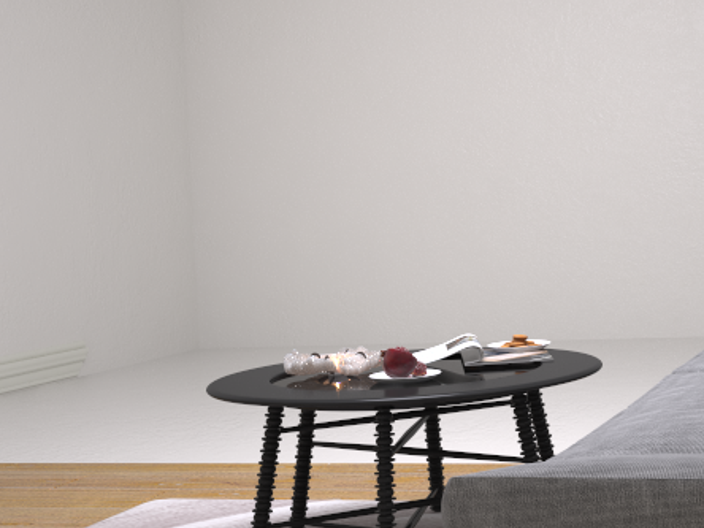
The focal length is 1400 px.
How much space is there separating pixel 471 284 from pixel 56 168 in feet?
7.98

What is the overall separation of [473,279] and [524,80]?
123 cm

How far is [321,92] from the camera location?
342 inches

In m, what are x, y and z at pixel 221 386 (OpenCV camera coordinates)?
(-0.30, 0.28, 3.37)

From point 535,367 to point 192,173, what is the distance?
5927 mm

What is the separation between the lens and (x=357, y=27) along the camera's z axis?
858 cm

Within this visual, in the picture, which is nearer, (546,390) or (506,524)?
(506,524)

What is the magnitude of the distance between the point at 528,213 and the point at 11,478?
4058 millimetres

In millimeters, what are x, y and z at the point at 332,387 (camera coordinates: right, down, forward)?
(-41, 281, 3265)

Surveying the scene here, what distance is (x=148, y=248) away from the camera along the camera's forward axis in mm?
8612

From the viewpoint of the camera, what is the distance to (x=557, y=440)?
4.90 metres

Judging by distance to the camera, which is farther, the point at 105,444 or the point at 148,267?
the point at 148,267

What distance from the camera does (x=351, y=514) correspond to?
3385 millimetres

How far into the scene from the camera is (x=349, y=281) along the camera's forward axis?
8.69 m

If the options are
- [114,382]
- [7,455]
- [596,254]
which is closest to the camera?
[7,455]

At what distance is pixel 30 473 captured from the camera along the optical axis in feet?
16.3

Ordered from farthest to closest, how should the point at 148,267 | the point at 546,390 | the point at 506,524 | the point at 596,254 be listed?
the point at 148,267 > the point at 596,254 > the point at 546,390 > the point at 506,524

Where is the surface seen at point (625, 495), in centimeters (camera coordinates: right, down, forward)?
(34, 29, 172)

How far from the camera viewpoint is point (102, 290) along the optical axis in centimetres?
816

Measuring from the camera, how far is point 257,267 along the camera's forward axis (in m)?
8.93

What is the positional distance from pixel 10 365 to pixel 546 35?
11.3ft

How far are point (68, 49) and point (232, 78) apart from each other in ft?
4.20
